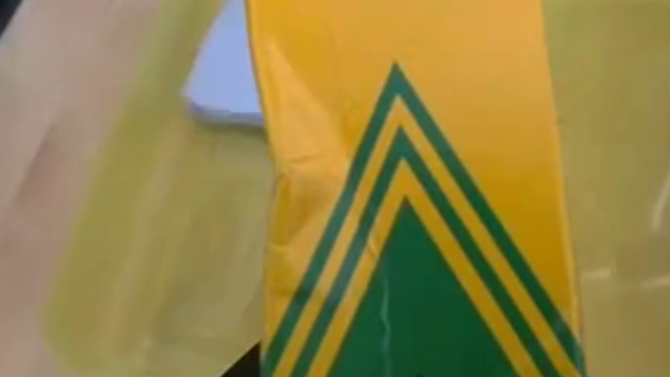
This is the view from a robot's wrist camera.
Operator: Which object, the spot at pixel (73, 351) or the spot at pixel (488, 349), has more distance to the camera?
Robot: spot at pixel (73, 351)
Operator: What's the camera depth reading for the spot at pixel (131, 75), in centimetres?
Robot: 31.9
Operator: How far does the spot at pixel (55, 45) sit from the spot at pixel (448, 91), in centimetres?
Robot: 31.9
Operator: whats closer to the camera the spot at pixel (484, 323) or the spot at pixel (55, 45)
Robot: spot at pixel (484, 323)
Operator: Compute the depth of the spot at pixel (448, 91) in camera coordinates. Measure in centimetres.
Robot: 6.8
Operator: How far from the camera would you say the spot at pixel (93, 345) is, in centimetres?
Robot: 25.5
